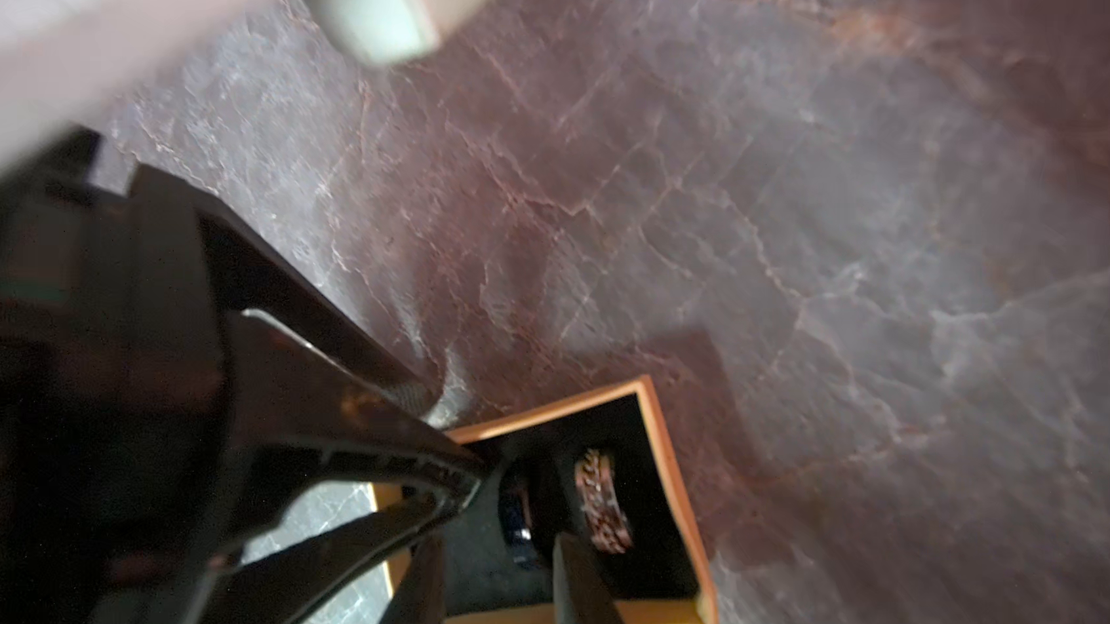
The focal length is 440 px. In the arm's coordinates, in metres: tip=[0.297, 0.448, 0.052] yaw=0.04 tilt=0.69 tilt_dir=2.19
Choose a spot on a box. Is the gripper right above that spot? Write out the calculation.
Box: at (659, 576)
Spot straight below the gripper: (523, 537)
Error right in the image ≈ 0.032 m
Error up in the image ≈ -0.005 m
Image right, in the arm's axes = (cos(yaw), sin(yaw)) = (cos(0.04), sin(0.04)) = (0.999, 0.040)
Image up, in the arm's axes = (-sin(yaw), cos(yaw)) = (-0.040, 0.999)
Move = error right × image right + error up × image up = 0.032 × (0.999, 0.040) + (-0.005) × (-0.040, 0.999) = (0.032, -0.004) m
New position = tip + move = (0.297, 0.448) + (0.032, -0.004) = (0.329, 0.444) m
Length of the move = √(0.032² + (-0.004)²) = 0.032 m
Lined up (within 0.02 m)? 0.032 ≥ 0.02, so no
